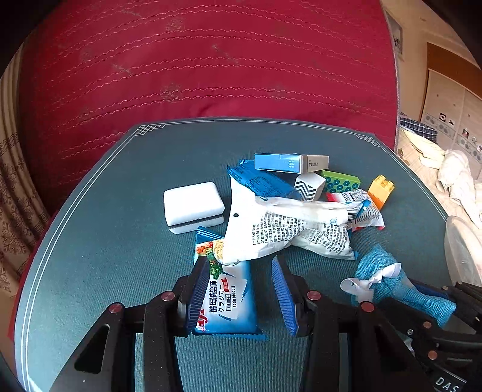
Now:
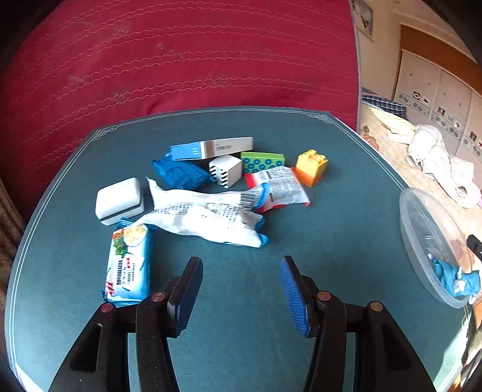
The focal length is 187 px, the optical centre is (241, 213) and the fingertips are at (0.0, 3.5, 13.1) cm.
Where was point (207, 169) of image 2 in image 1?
[292, 184]
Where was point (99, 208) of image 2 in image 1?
[169, 213]
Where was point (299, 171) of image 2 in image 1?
[372, 195]
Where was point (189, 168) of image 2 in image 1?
[274, 180]
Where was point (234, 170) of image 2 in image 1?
[320, 188]
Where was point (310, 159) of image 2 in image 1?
[382, 185]
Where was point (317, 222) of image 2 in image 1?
[390, 245]
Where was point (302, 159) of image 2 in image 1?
[375, 183]
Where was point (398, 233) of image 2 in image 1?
[444, 258]
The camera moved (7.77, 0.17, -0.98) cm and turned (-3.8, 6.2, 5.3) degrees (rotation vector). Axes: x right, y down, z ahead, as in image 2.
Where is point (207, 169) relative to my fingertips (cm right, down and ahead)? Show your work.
In image 1: (292, 184)
Lens distortion: small
With the camera's turn undone = (292, 184) rotated by (3.8, -6.2, -5.3) degrees = (268, 168)
Parallax in x = 268 - 207 = 61 px
Pixels from centre = 268 - 241 = 27 px
Depth = (focal length * move right - pixels from centre * move ahead) / parallax = (187 * 7.77 - 27 * (-0.98)) / 61 = (1452.99 - (-26.46)) / 61 = 1479.45 / 61 = 24.3 cm
Right of the camera ≈ -4.6 cm
Down from the camera ≈ -5.9 cm
From the fingertips = (right, down, depth) - fingertips = (-4.6, -5.9, 24.3) - (0.0, 3.5, 13.1) = (-4.6, -9.4, 11.2) cm
Between the fingers? no
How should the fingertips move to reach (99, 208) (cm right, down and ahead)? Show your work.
In image 1: (169, 213)
Lens distortion: too large to triangulate
Estimated depth ≈ 17.0 cm
Right of the camera ≈ -16.5 cm
Down from the camera ≈ -0.6 cm
From the fingertips = (right, down, depth) - fingertips = (-16.5, -0.6, 17.0) - (0.0, 3.5, 13.1) = (-16.5, -4.1, 3.9) cm
Between the fingers? no
